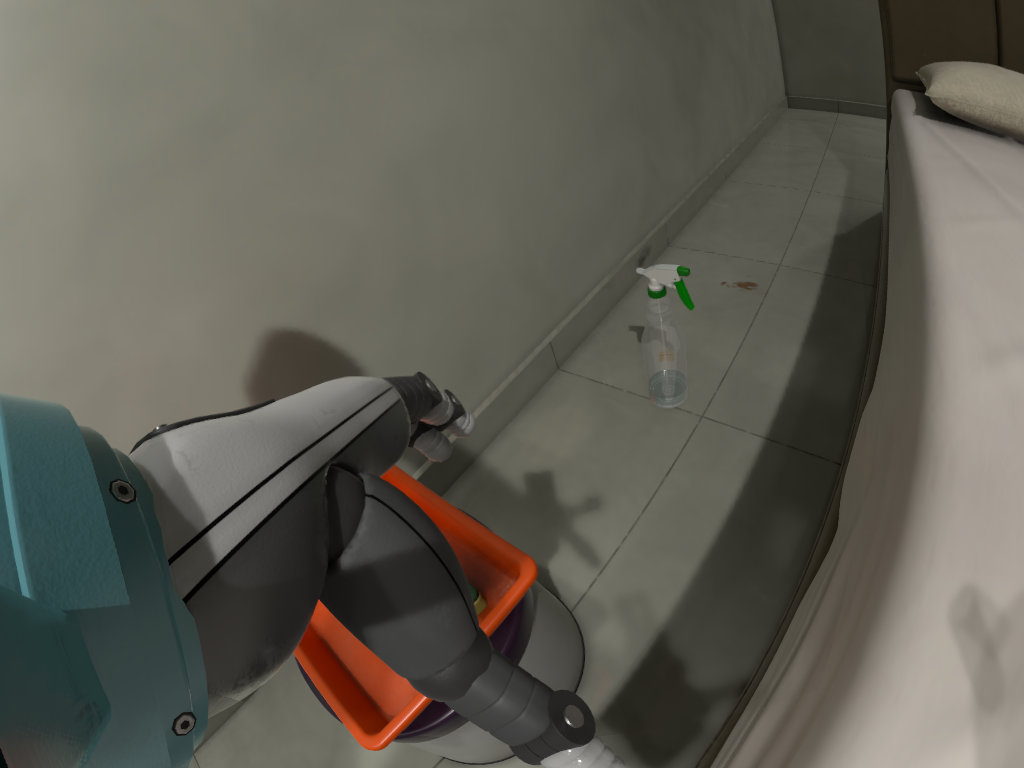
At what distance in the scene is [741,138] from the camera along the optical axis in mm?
1646

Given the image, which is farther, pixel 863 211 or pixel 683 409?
pixel 863 211

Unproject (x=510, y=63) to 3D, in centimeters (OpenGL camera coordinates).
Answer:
(-0.3, 59.6, -69.8)

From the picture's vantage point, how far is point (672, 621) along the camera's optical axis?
1.858 feet

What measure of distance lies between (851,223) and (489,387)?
127.7 centimetres

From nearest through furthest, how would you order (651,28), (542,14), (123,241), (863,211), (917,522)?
(917,522)
(123,241)
(542,14)
(651,28)
(863,211)

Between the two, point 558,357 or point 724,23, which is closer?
point 558,357

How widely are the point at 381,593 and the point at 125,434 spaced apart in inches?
23.05

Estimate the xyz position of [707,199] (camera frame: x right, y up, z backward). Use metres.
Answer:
(0.712, 0.672, -1.452)

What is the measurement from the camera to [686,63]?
1153 mm

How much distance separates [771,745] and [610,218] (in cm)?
108.2

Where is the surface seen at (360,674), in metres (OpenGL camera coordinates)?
(-0.158, -0.302, -0.386)

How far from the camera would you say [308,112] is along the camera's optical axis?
1.611ft

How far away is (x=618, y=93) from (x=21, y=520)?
4.003ft

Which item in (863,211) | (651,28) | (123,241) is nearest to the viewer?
(123,241)

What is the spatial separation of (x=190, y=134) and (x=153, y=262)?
16.2 centimetres

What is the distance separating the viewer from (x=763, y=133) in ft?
6.092

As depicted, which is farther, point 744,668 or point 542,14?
point 542,14

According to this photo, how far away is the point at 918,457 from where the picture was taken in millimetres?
200

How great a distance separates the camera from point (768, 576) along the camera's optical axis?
0.559 meters

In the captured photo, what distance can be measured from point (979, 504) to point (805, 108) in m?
3.185

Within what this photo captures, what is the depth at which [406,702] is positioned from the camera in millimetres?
354

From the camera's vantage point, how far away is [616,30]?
873mm
